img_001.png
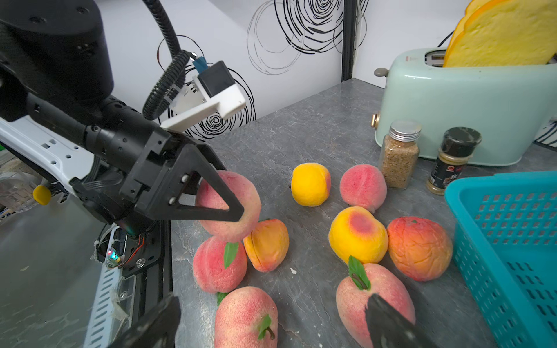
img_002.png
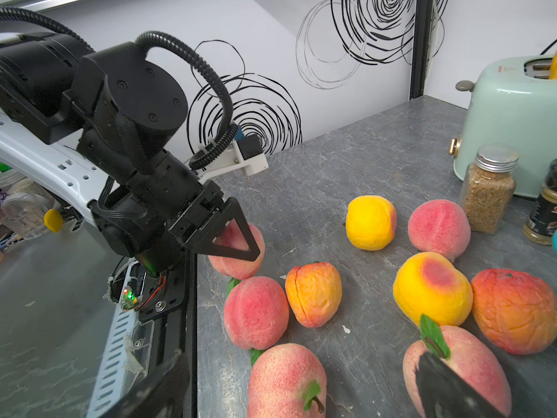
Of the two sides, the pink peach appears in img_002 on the right.
